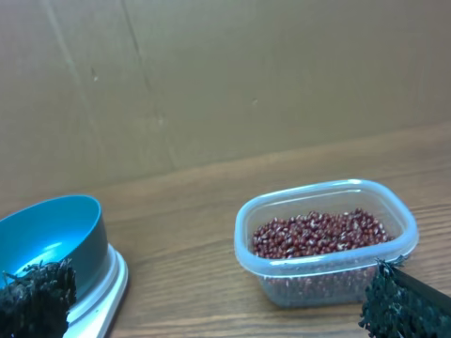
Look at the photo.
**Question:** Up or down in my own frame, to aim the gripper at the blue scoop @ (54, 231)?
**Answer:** It's down in the gripper's frame.

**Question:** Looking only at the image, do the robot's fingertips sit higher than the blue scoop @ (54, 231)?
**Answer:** No.

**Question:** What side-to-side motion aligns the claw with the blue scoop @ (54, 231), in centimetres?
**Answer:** Probably 22 cm left.

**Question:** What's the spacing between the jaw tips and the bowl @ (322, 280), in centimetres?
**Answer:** It measures 20 cm.

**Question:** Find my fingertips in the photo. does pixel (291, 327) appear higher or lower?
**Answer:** Pixel (291, 327) is lower in the photo.

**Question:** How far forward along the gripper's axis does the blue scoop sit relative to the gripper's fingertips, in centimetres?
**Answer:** 25 cm along the approach axis.

